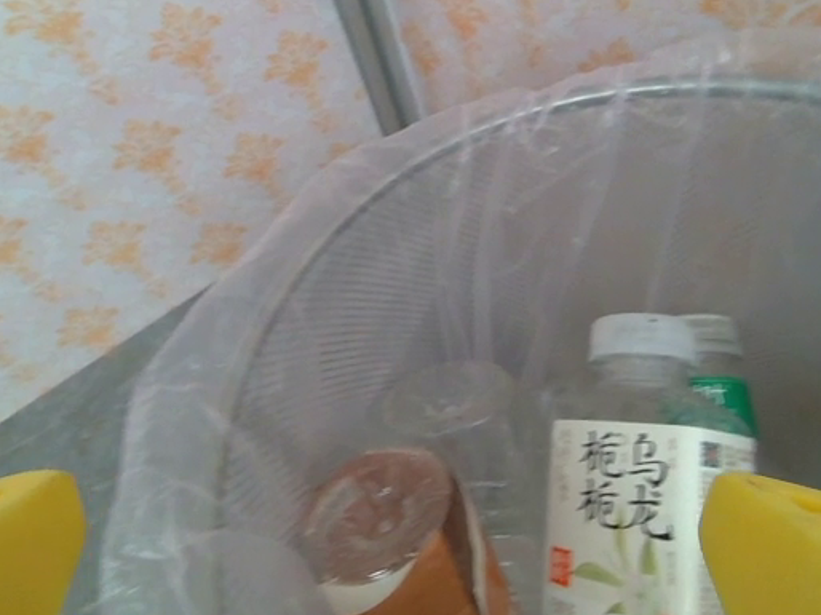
the white cap seen at column 618, row 334 forward distance from tips along the approach axis (centimetres): 14.2
lateral gap from the gripper to the white cap seen at column 618, row 334 (centimetres; positive means right): 9.1
